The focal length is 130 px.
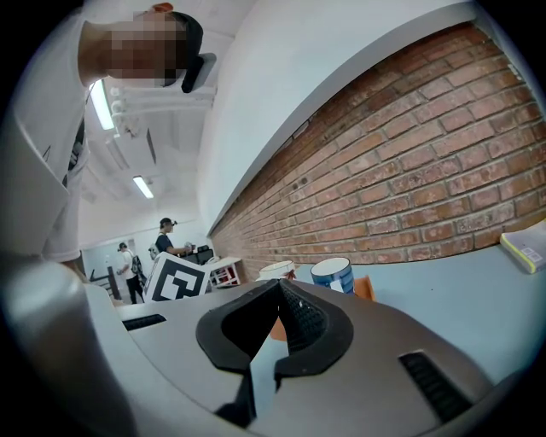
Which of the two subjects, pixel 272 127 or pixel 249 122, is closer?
pixel 272 127

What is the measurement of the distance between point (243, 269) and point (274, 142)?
167.1 centimetres

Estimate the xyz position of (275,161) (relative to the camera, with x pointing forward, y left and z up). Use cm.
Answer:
(76.0, 0.5, 34.5)

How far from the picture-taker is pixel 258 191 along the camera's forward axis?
3.260 ft

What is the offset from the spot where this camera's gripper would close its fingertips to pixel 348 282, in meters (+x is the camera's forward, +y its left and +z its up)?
(0.084, -0.129, -0.059)

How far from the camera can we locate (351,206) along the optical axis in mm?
465

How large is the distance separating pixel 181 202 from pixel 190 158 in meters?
1.800

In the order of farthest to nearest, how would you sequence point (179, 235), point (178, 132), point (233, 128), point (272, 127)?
1. point (179, 235)
2. point (178, 132)
3. point (233, 128)
4. point (272, 127)

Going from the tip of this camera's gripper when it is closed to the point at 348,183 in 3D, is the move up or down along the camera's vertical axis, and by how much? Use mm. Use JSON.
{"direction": "up", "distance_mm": 186}

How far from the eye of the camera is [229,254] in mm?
2264

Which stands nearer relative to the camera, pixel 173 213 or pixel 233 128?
pixel 233 128

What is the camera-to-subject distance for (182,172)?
2879 mm

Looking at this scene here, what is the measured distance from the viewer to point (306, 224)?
669 millimetres

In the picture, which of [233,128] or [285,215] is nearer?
[285,215]

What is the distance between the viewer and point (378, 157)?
346mm

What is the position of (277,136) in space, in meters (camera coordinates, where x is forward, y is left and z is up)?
(0.544, -0.004, 0.380)

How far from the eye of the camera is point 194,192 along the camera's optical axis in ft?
12.594

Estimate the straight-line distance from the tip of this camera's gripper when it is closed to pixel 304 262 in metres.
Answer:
0.682

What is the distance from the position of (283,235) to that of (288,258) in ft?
0.514

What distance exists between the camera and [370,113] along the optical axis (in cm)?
31.5

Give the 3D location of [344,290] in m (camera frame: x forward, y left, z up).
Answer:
(0.186, -0.113, -0.123)

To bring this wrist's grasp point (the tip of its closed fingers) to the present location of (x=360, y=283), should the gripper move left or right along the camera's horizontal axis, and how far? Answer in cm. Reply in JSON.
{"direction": "right", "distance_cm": 20.6}

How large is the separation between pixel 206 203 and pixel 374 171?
2.701m

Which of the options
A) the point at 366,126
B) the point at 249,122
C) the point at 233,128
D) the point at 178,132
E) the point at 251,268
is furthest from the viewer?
the point at 178,132

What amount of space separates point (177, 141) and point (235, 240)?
225.1 centimetres

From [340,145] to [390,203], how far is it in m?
0.284

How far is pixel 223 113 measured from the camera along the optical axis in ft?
3.296
